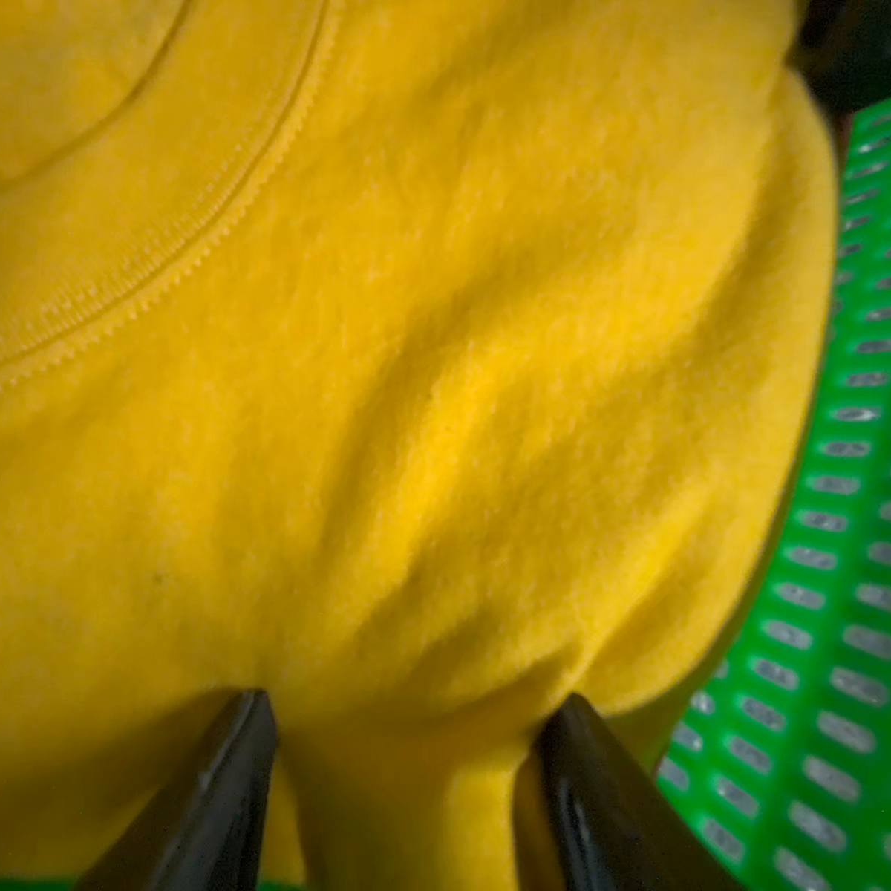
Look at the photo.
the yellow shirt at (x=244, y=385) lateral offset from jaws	3.0 cm left
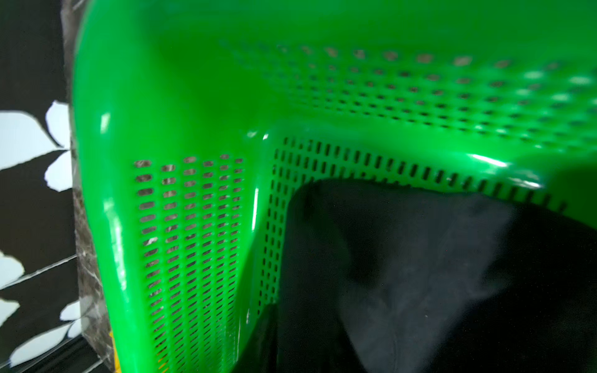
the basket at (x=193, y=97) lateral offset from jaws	5.0 cm left
